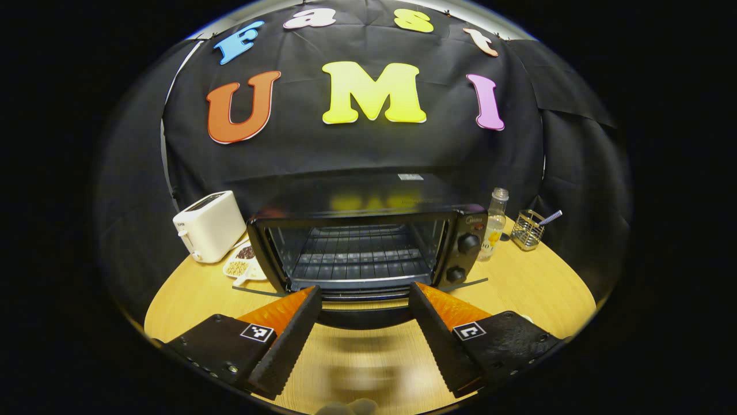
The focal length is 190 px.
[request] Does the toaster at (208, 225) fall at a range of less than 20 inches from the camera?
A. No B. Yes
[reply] B
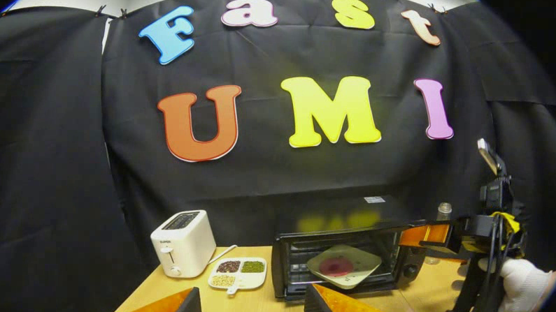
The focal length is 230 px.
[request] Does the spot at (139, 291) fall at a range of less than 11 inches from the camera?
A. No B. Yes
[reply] A
